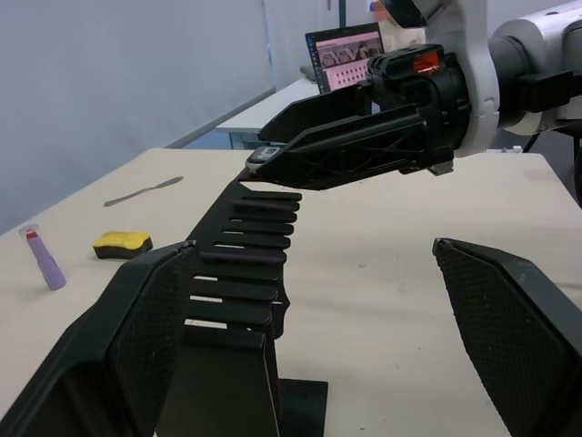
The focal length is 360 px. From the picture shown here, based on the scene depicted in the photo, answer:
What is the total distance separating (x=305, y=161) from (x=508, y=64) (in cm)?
11.9

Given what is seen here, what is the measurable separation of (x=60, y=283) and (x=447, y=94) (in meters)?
0.441

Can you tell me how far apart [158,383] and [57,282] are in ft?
1.367

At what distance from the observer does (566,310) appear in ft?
0.203

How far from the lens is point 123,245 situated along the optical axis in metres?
0.443

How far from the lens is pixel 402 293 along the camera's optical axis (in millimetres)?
346

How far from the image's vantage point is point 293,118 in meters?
0.213

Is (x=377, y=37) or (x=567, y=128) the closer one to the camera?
(x=567, y=128)

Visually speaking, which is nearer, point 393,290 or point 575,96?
point 575,96

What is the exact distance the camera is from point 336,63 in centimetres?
99.2

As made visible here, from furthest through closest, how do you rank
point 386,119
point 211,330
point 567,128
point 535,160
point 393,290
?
1. point 535,160
2. point 393,290
3. point 567,128
4. point 386,119
5. point 211,330

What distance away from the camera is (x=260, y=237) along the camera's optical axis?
0.155 metres

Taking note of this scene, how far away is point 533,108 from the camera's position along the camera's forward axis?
175mm

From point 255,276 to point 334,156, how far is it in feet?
0.206

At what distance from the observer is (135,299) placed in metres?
0.066

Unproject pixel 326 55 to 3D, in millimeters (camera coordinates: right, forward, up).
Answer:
(108, 974, 448)

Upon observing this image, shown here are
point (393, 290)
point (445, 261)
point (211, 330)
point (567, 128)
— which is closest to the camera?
point (445, 261)

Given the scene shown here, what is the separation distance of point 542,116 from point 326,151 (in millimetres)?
128

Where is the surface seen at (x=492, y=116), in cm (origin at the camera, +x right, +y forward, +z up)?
(10.0, 17.3, 5.0)

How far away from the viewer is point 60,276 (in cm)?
41.5

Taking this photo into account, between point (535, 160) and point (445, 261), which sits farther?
point (535, 160)

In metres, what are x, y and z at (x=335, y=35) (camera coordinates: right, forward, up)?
(0.132, 0.979, 0.509)
